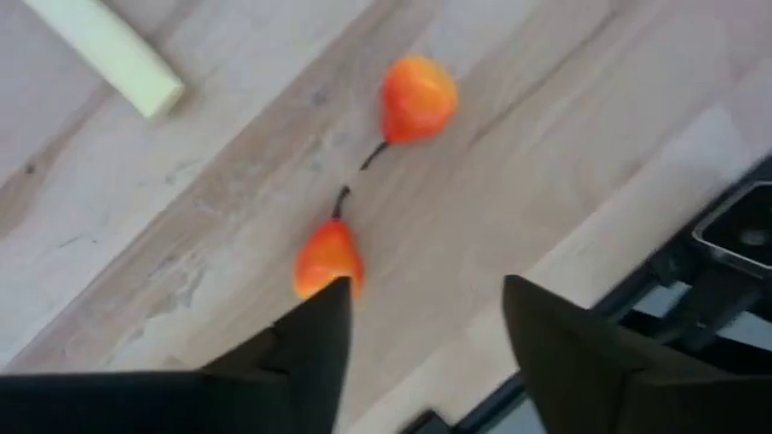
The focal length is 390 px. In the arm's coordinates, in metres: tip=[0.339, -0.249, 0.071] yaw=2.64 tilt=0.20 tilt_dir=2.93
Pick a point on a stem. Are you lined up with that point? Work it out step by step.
Stem: pixel (344, 193)
Going straight down, the gripper lands at: (382, 218)
Error right in the picture ≈ -0.017 m
Error up in the picture ≈ 0.011 m
Picture right, in the arm's axes = (cos(yaw), sin(yaw)) = (cos(2.64), sin(2.64)) = (-0.877, 0.481)
Picture up, in the arm's axes = (-sin(yaw), cos(yaw)) = (-0.481, -0.877)
Move = error right · picture right + error up · picture up = -0.017 · (-0.877, 0.481) + 0.011 · (-0.481, -0.877) = (0.010, -0.018) m
Goal = tip + move = (0.339, -0.249) + (0.010, -0.018) = (0.349, -0.267) m
Length of the move = √(0.010² + (-0.018)²) = 0.021 m
Lined up (within 0.02 m)? 0.021 ≥ 0.02, so no
